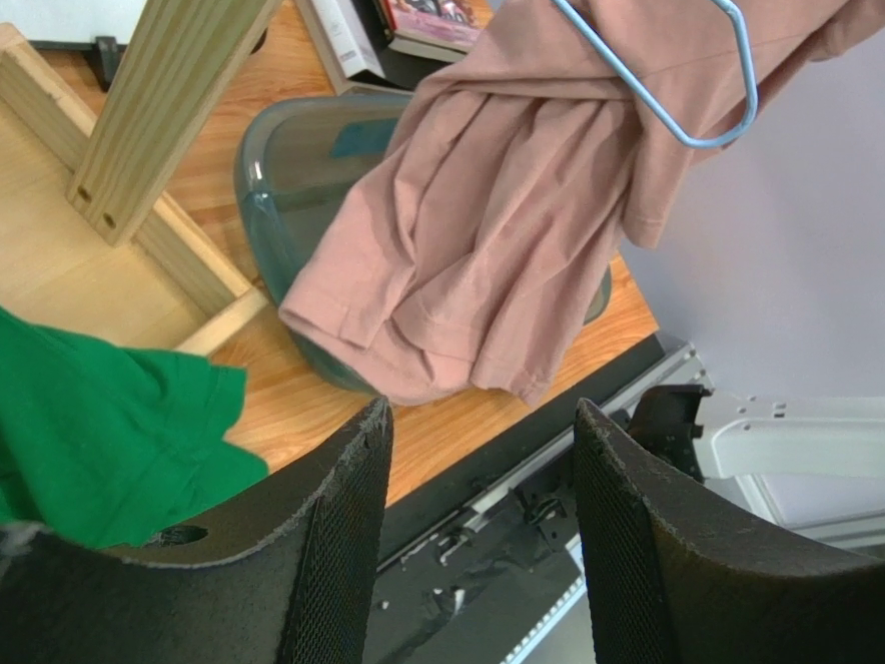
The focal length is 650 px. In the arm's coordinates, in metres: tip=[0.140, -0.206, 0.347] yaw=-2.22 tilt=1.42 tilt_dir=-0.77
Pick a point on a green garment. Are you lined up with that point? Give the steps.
Green garment: at (11, 422)
Spot straight below the gripper: (131, 578)
Error right in the image: about -0.086 m
Error up in the image: about 0.050 m
Image right, in the arm's axes = (cos(yaw), sin(yaw)) = (cos(-2.22), sin(-2.22)) = (-0.605, -0.797)
Image up, in the arm's axes = (-sin(yaw), cos(yaw)) = (0.797, -0.605)
Move = error right * image right + error up * image up = -0.086 * (-0.605, -0.797) + 0.050 * (0.797, -0.605) = (0.092, 0.038) m
New position = tip + move = (0.140, -0.206) + (0.092, 0.038) = (0.232, -0.168) m
Distance to move = sqrt(0.092^2 + 0.038^2) = 0.100 m
Lined up (within 0.02 m)? 0.100 >= 0.02, so no
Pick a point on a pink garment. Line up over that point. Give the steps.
Pink garment: at (532, 168)
Spot straight below the gripper: (131, 578)
Error right in the image: about 0.115 m
Error up in the image: about 0.218 m
Image right, in the arm's axes = (cos(yaw), sin(yaw)) = (cos(-2.22), sin(-2.22)) = (-0.605, -0.797)
Image up, in the arm's axes = (-sin(yaw), cos(yaw)) = (0.797, -0.605)
Move = error right * image right + error up * image up = 0.115 * (-0.605, -0.797) + 0.218 * (0.797, -0.605) = (0.104, -0.224) m
New position = tip + move = (0.140, -0.206) + (0.104, -0.224) = (0.244, -0.430) m
Distance to move = sqrt(0.104^2 + (-0.224)^2) = 0.247 m
Lined up to begin with (within 0.02 m)? 0.247 >= 0.02, so no
